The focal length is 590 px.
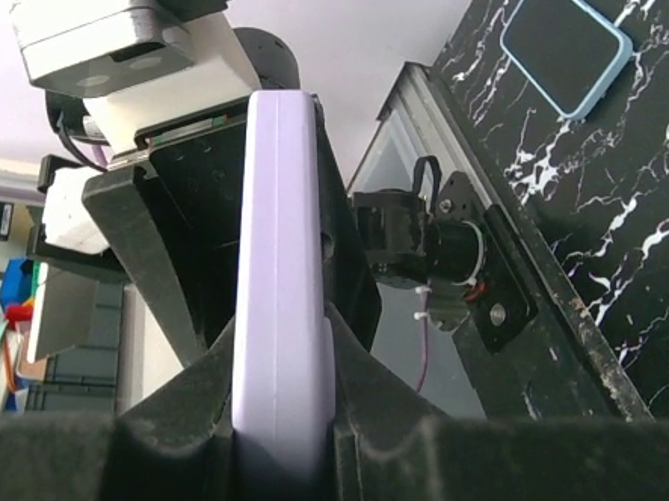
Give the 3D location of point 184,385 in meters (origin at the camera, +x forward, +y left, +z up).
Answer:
(0.090, 0.023, -0.021)

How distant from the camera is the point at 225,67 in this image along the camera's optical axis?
19.2cm

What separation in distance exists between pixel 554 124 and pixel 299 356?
0.51 m

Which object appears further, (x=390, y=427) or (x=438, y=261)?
(x=438, y=261)

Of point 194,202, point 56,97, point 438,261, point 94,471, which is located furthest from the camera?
point 438,261

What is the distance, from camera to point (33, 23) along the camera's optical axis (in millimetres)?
155

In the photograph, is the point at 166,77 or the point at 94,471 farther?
the point at 166,77

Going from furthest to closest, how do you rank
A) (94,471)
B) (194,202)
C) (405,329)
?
1. (405,329)
2. (194,202)
3. (94,471)

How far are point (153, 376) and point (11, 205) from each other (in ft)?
5.84

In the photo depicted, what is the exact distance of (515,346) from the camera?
0.55m

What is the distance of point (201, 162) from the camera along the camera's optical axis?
20.2cm

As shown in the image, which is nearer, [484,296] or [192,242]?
[192,242]

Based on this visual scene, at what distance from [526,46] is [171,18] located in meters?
0.48

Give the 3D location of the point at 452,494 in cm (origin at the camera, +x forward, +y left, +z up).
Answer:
(3.5, -0.7, -1.4)

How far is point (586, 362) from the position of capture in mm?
474

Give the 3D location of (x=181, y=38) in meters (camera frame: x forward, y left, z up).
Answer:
(0.170, 0.045, 0.063)

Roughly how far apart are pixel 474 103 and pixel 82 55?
1.798 ft

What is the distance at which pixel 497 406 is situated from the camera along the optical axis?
0.55m

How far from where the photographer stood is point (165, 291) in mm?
204

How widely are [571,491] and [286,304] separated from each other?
5.2 cm

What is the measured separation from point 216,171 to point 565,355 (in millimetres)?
385

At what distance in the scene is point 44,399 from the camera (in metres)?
2.27

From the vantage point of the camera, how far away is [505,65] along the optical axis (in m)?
0.60
